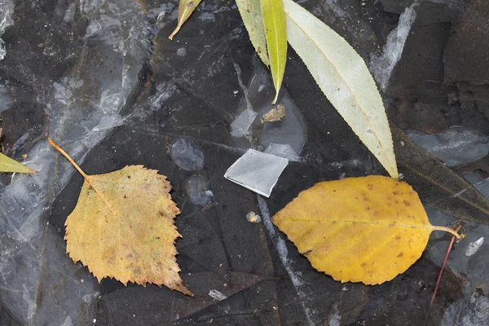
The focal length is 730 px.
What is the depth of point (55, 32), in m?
0.253
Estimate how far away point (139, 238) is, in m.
0.239
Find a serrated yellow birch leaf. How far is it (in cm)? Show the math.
Position in the image: (359, 228)
Endpoints: (272, 220), (458, 235)
Span in the image = sqrt((458 - 272)**2 + (235 - 220)**2) = 187 px
True span ~ 6.0 cm
Depth = focal length * true span / span in the image = 730 * 6.0 / 187 = 23.4 cm
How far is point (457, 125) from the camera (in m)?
0.243
